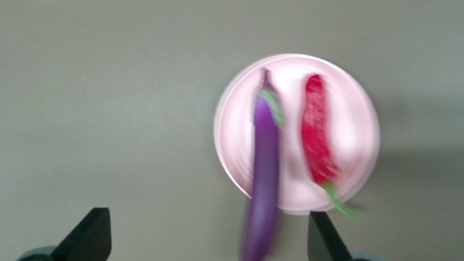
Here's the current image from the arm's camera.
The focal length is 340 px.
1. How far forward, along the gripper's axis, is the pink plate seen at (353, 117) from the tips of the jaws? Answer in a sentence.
Looking down the gripper's axis, the fingertips are behind the pink plate by 25.7 cm.
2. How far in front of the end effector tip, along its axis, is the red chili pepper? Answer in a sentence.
Measured along the approach axis, the fingertips are short of the red chili pepper by 23.5 cm.
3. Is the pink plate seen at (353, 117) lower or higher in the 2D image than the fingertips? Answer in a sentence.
The pink plate seen at (353, 117) is higher in the 2D image.
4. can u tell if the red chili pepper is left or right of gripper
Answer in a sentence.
To grasp the red chili pepper, the jaws have to slide right.
